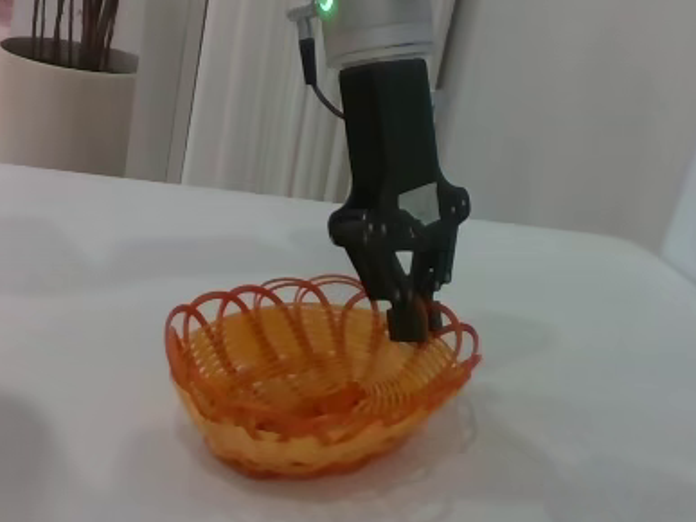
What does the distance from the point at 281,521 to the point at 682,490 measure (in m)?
0.217

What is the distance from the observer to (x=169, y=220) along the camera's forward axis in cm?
80.1

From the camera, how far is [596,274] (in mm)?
867

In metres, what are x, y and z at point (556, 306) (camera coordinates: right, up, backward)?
(0.147, -0.033, -0.774)

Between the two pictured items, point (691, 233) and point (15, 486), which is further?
point (691, 233)

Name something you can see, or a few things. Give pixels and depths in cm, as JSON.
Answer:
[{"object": "potted plant", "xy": [71, 83], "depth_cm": 246.2}]

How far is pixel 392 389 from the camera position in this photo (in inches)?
20.80

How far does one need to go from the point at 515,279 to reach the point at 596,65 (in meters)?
0.671

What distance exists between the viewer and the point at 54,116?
249.6cm

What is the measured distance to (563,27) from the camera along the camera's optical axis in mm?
1500

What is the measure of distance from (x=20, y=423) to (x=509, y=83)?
4.173 ft

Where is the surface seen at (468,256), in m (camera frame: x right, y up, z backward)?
(0.094, 0.003, -0.851)

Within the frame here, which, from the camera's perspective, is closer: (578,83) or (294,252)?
(294,252)

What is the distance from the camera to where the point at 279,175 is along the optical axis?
1.884 meters

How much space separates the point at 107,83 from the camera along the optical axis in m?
2.463

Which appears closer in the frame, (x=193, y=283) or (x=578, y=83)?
(x=193, y=283)

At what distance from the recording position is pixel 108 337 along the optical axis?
0.591m

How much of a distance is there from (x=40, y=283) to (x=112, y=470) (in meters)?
0.212
